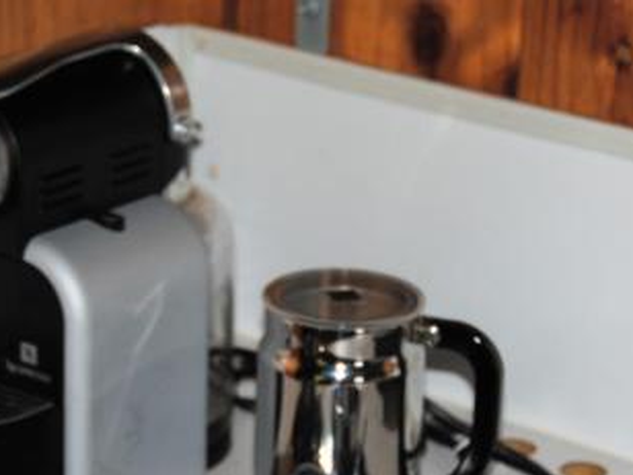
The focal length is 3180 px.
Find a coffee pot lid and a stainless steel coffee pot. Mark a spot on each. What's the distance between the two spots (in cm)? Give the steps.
Coffee pot lid: pixel (344, 299), depth ≈ 163.5 cm
Stainless steel coffee pot: pixel (354, 406), depth ≈ 160.7 cm
Offset across the image ≈ 5.5 cm
Depth offset = 163.5 - 160.7 = 2.8 cm
Straight-line distance = √(offset across the image² + depth offset²) = √(5.5² + 2.8²) = 6.2 cm
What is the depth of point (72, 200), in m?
1.643
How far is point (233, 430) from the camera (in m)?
1.812
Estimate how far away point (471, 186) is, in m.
1.798
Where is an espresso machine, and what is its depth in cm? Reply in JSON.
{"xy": [27, 303], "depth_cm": 163.3}
